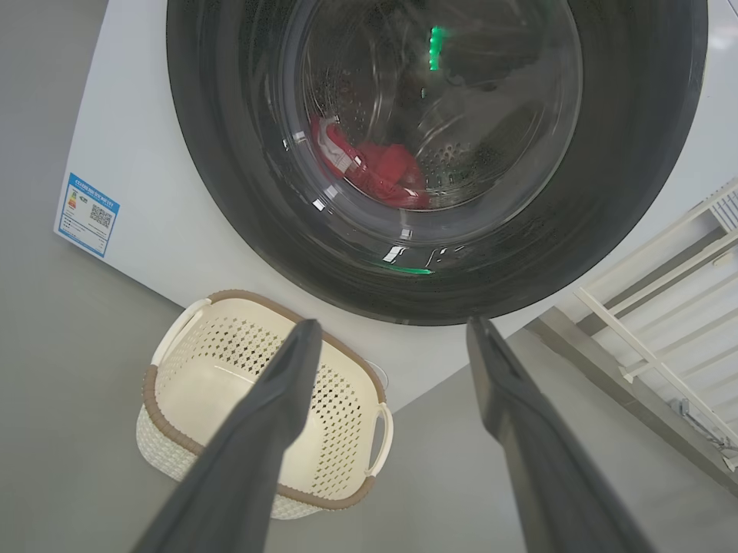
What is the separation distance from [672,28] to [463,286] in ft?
1.00

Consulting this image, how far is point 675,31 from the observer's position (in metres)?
0.27

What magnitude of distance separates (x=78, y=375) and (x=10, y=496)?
0.14 metres

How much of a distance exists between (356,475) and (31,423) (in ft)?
1.24

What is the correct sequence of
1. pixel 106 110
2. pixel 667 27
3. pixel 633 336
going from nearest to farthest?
pixel 667 27 < pixel 106 110 < pixel 633 336

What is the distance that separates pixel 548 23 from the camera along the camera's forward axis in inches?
12.37

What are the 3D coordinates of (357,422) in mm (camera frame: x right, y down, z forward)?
(-17, 219, 569)

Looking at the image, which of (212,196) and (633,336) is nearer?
(212,196)

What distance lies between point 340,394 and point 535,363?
0.92 metres

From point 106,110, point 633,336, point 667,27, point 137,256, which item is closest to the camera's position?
point 667,27

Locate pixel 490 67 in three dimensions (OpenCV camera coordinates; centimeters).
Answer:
(12.4, -21.3, 36.6)

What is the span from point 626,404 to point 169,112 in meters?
1.77

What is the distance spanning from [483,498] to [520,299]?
0.54 metres

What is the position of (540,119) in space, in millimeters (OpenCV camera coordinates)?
(177, -162, 369)

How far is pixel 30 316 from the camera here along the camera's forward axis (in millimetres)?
492

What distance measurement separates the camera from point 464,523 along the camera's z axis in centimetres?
68.7

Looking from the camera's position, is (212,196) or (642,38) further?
(212,196)

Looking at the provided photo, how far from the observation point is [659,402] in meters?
1.51

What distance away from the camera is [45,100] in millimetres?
712

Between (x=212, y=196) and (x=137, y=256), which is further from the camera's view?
(x=137, y=256)

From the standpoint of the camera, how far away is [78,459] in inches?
16.97

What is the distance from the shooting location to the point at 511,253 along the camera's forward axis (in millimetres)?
414

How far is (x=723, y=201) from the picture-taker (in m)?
1.01
